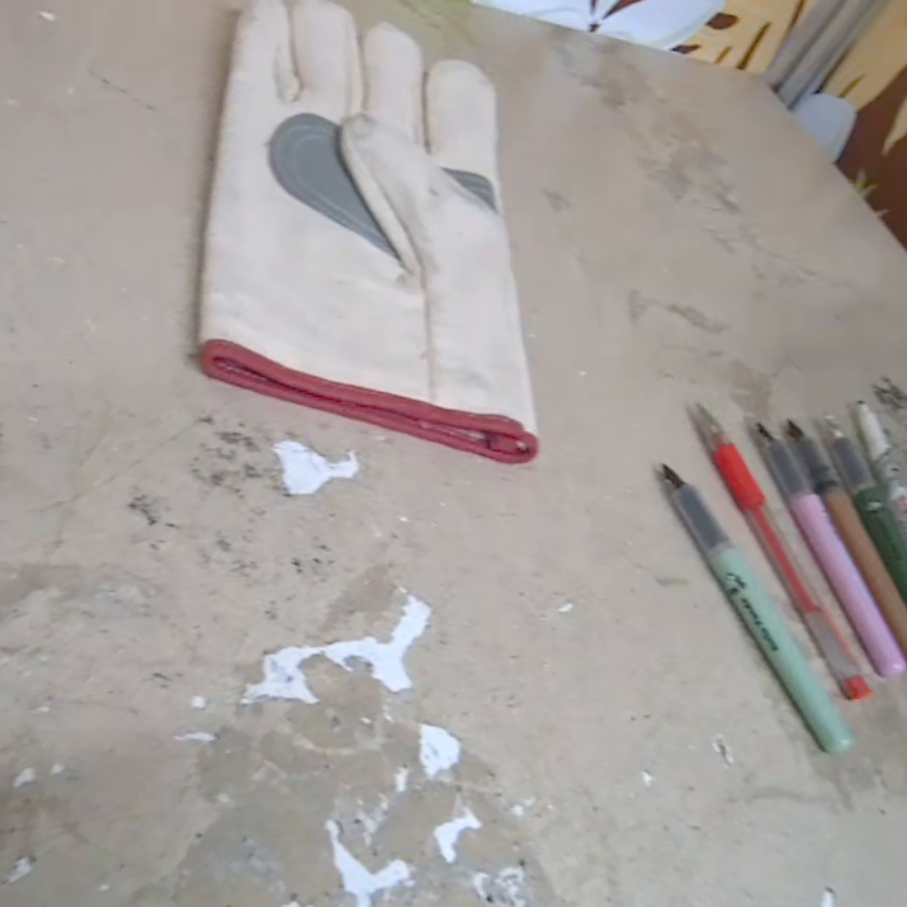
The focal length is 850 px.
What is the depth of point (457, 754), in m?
0.25
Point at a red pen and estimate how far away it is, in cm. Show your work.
Position in the image: (716, 439)
Edge pixels: (698, 405), (862, 699)
Apparent size = sqrt((862 - 698)^2 + (699 - 405)^2) = 337 px
Actual size ≈ 13.7 cm
Distance = focal length * actual size / apparent size = 850 * 13.7 / 337 = 34.6 cm
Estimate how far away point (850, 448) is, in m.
0.42
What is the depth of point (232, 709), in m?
0.23
